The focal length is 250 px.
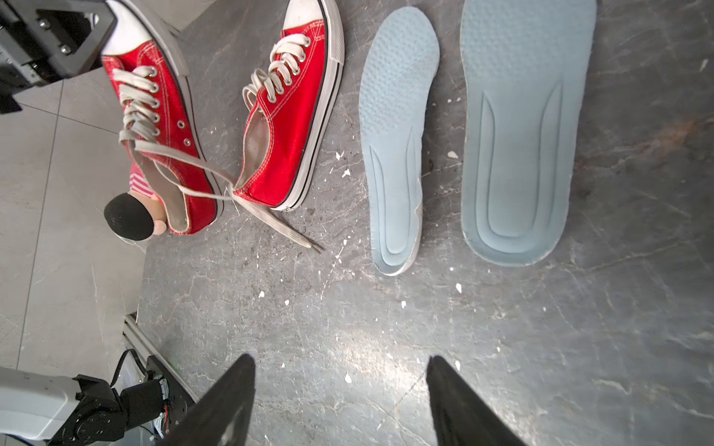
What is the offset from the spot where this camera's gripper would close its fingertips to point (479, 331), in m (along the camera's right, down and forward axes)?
(0.105, 0.028, 0.101)

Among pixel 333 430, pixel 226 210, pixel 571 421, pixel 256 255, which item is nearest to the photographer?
pixel 571 421

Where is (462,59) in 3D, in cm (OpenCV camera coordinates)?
(10.3, -13.2, 21.6)

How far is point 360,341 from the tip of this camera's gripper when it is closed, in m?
0.172

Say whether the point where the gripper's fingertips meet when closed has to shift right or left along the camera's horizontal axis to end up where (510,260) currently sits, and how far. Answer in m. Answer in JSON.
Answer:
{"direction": "right", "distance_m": 0.118}

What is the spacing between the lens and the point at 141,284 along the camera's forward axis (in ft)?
2.254

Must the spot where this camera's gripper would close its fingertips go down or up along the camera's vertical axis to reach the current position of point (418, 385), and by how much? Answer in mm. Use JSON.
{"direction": "down", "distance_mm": 81}

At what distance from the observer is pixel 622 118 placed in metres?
0.161

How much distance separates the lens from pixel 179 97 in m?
0.282

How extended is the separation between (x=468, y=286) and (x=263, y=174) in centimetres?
22.7

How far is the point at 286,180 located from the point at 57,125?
24.38 inches

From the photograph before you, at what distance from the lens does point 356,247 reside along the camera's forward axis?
27.0cm

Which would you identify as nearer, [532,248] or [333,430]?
[532,248]

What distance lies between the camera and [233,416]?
0.253ft

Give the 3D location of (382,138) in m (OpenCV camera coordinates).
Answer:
(0.039, -0.080, 0.255)

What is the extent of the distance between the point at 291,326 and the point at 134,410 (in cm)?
36.0

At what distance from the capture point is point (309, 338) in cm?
29.4

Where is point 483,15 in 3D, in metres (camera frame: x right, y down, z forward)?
(0.120, -0.166, 0.214)

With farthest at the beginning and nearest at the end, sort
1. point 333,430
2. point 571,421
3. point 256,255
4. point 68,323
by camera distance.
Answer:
1. point 68,323
2. point 256,255
3. point 333,430
4. point 571,421

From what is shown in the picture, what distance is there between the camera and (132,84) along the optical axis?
26.3cm

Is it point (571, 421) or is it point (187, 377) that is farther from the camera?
point (187, 377)

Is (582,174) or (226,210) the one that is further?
(226,210)

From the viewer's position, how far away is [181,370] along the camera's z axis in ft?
1.521

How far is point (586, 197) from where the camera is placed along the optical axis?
6.59 inches

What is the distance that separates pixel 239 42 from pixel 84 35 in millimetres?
250

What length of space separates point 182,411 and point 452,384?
53.8 centimetres

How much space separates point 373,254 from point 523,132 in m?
0.153
